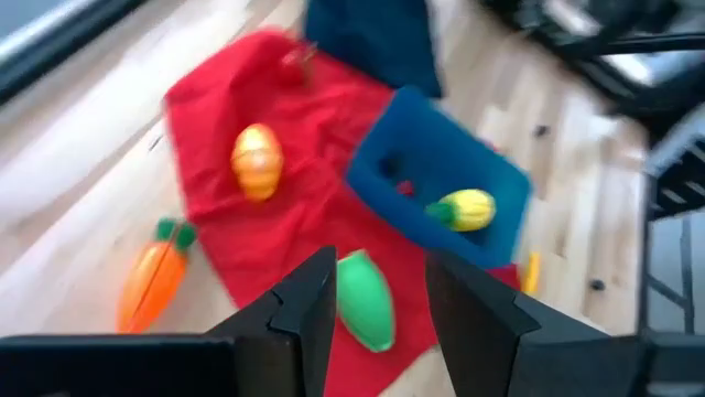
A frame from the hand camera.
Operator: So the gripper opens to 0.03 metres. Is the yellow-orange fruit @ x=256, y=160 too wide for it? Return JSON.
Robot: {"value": true}
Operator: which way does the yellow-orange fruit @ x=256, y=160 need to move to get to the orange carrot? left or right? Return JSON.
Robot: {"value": "left"}
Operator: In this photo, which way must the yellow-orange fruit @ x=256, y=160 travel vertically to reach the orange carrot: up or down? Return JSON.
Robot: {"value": "down"}
